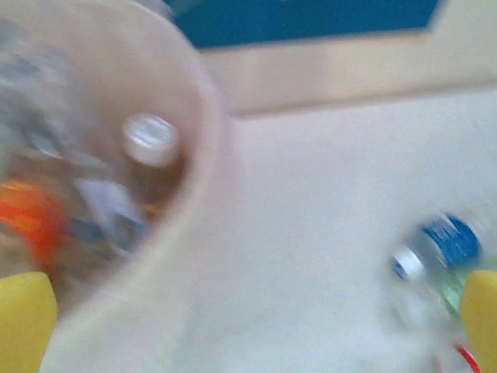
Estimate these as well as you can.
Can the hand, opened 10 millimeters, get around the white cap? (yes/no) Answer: No.
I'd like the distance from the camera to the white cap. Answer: 276 millimeters.
